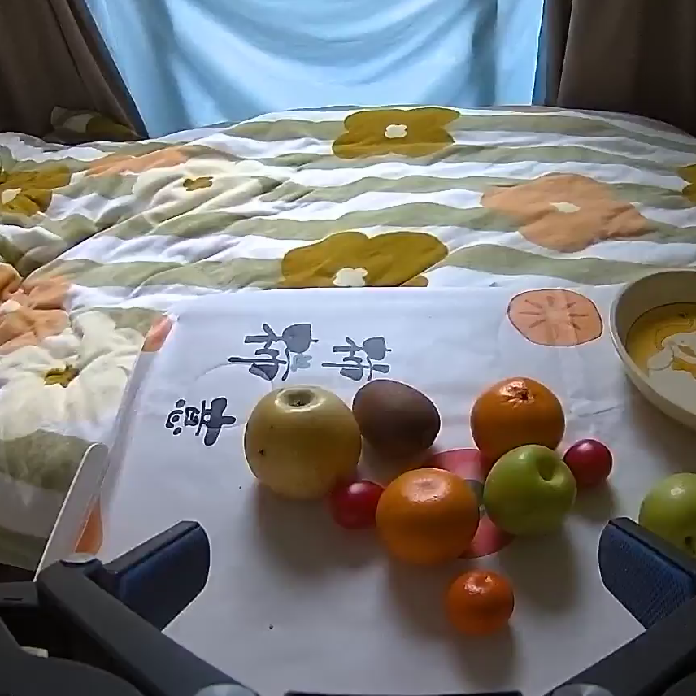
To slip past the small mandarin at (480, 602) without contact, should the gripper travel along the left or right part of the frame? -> Left.
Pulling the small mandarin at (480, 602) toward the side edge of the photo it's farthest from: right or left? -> Left.
